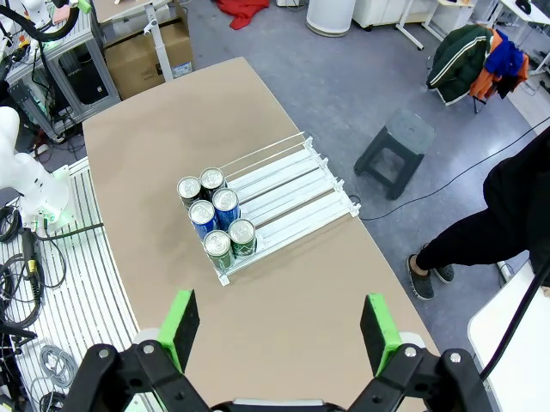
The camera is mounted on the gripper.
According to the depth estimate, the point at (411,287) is 1.612 m from the camera.
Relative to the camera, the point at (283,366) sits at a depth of 0.621 m.
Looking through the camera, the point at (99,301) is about 0.775 m away.
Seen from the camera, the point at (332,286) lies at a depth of 0.694 m.
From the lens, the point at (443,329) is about 1.532 m away.
